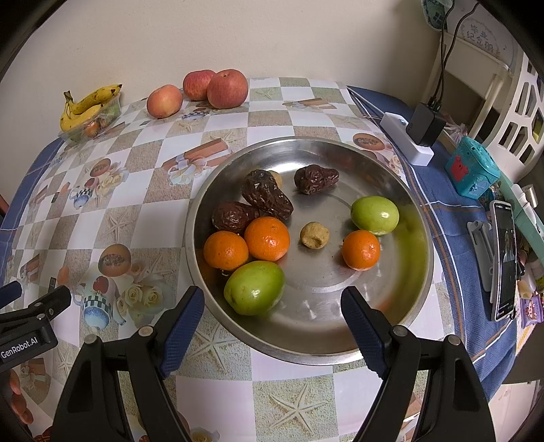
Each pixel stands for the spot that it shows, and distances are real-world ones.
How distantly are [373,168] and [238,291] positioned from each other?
0.654 ft

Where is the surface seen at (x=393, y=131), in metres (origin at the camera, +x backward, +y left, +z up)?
(-0.285, -0.214, 0.178)

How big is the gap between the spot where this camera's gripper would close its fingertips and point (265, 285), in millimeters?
15

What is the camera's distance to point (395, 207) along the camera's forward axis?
0.18 metres

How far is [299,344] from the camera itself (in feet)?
0.44

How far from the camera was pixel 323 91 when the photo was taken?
0.36 metres

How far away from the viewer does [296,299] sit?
6.77 inches

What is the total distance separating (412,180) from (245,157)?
0.23 meters

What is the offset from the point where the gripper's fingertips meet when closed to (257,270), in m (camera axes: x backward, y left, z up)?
(-0.018, 0.011, 0.010)

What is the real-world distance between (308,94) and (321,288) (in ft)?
1.26

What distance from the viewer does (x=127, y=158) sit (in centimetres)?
26.2

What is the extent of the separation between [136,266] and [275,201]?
15.6 centimetres

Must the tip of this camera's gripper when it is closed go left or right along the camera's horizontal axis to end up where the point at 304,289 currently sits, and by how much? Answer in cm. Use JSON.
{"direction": "right", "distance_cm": 2.8}

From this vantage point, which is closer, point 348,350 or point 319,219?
point 348,350

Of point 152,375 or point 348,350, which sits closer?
point 152,375

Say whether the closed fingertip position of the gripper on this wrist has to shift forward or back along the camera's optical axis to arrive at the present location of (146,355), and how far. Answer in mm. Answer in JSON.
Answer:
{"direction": "back", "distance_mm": 74}

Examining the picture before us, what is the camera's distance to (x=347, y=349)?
4.96 inches

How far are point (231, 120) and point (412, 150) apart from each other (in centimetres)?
29.2

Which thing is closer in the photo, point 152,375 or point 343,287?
point 152,375

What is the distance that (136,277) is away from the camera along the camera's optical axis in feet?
0.58

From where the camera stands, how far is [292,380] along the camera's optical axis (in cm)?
13.7

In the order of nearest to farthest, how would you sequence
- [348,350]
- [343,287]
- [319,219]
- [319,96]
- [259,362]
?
[348,350] < [259,362] < [343,287] < [319,219] < [319,96]

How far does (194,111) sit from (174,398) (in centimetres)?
43.0

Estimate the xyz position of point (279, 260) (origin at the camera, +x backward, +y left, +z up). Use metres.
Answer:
(-0.189, -0.007, -0.025)

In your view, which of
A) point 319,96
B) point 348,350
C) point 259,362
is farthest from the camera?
point 319,96

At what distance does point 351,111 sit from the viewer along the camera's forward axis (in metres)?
0.33

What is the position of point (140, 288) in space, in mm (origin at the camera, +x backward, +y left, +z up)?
(-170, 128, -54)
